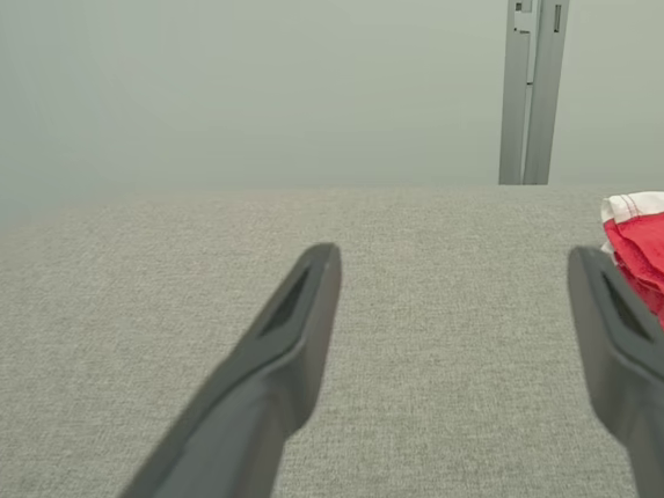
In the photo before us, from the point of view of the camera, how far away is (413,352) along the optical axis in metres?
0.31

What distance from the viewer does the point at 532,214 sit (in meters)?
0.44

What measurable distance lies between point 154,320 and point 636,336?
0.33m

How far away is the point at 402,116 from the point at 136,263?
1.579 ft

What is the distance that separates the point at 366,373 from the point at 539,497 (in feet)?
0.35

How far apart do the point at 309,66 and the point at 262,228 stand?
399 millimetres

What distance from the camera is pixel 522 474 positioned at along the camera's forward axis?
238 mm

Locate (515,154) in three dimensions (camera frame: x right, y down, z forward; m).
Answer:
(0.272, -0.142, 0.806)

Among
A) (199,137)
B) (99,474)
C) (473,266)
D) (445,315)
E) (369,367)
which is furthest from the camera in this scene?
(199,137)

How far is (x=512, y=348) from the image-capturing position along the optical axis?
0.992ft

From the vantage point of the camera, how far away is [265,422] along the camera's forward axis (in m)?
0.07

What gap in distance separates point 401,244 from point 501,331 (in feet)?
0.40

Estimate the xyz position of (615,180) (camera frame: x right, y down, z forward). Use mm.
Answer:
(425, -104, 789)

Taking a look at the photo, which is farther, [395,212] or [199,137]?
[199,137]

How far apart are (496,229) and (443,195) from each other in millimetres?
83

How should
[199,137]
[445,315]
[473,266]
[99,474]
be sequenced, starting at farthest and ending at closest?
[199,137], [473,266], [445,315], [99,474]

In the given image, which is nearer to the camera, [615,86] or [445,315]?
[445,315]

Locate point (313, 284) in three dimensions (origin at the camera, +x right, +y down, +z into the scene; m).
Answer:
(-0.003, 0.006, 0.094)

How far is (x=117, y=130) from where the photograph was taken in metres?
0.87

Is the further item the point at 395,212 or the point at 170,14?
the point at 170,14

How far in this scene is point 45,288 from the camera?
1.385 feet

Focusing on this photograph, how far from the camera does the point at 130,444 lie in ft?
0.93

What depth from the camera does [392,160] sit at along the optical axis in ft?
2.74
